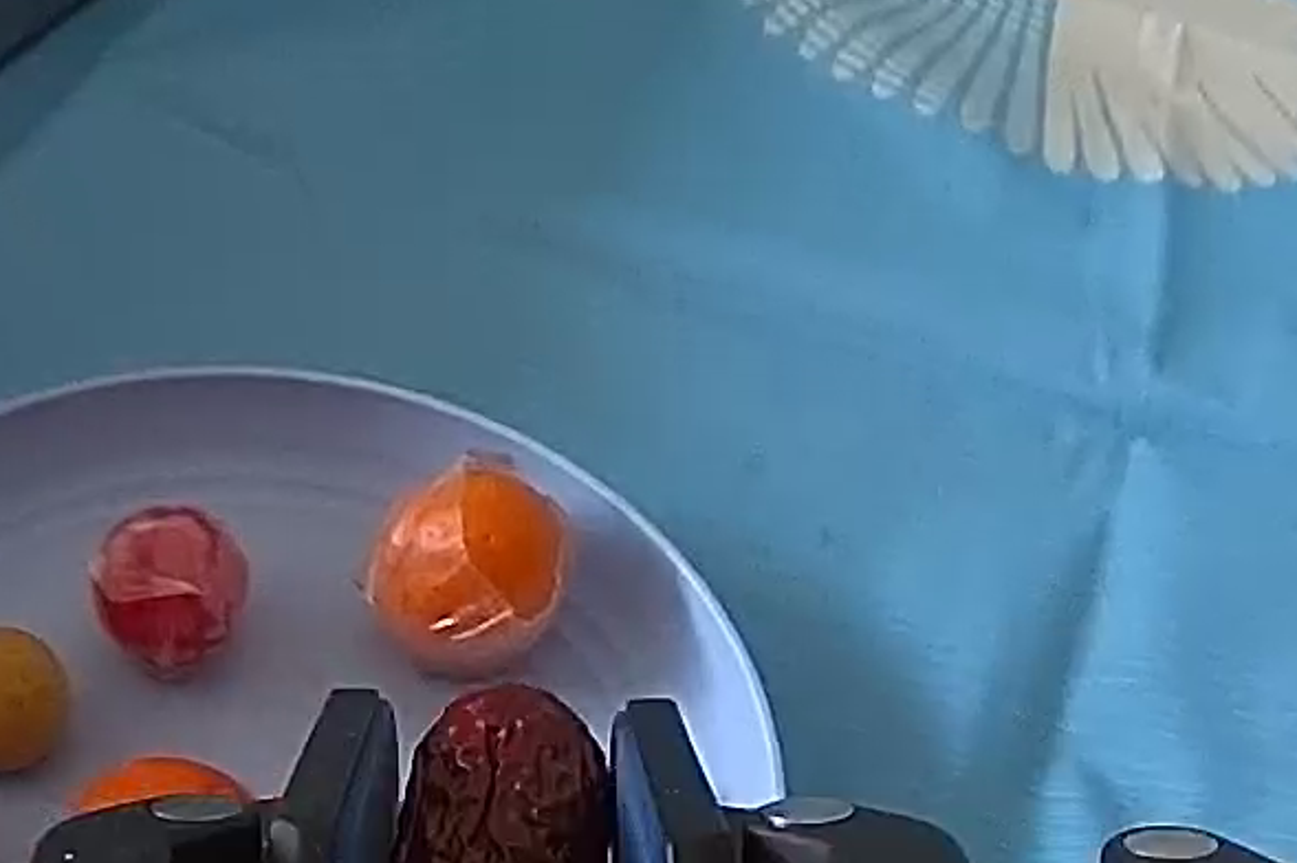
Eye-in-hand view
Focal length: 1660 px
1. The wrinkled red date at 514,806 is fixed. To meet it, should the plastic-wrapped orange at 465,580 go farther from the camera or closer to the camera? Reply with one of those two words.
closer
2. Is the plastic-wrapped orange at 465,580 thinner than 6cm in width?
yep
